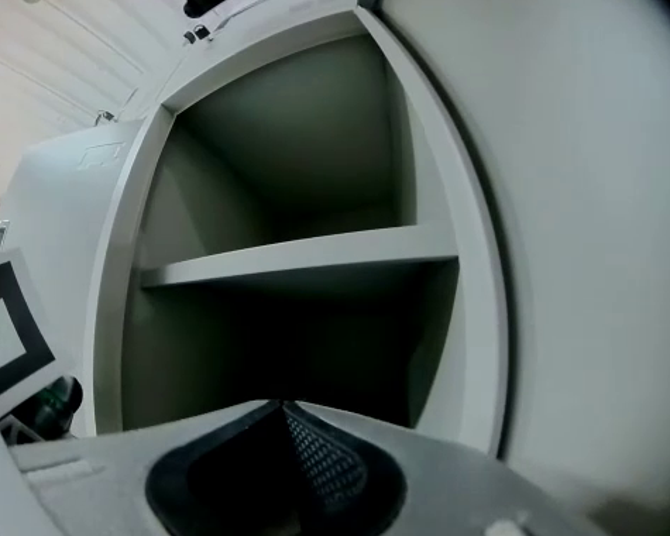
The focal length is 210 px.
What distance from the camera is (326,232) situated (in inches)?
21.06

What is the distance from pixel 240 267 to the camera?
0.485ft

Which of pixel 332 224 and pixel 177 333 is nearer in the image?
pixel 177 333

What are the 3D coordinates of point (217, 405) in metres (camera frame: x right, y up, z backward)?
(-0.179, -0.218, -0.259)

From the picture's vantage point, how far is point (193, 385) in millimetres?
220

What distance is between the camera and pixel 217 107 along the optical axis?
22.5 cm

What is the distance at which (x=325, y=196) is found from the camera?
477 mm

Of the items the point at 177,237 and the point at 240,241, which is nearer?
the point at 177,237

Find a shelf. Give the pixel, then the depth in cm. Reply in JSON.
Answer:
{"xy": [303, 258], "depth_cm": 13.8}

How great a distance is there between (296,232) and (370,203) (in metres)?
0.19

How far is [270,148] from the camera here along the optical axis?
0.32m

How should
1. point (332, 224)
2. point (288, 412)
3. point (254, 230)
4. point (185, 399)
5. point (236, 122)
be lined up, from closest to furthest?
point (288, 412) < point (185, 399) < point (236, 122) < point (254, 230) < point (332, 224)

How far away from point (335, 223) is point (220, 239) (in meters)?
0.29

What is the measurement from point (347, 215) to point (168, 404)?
20.37 inches

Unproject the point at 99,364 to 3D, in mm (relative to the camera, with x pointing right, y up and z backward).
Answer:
(-193, -76, -98)

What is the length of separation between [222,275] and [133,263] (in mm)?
127

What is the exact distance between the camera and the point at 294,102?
9.66 inches

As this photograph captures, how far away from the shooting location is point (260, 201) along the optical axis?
0.46 m
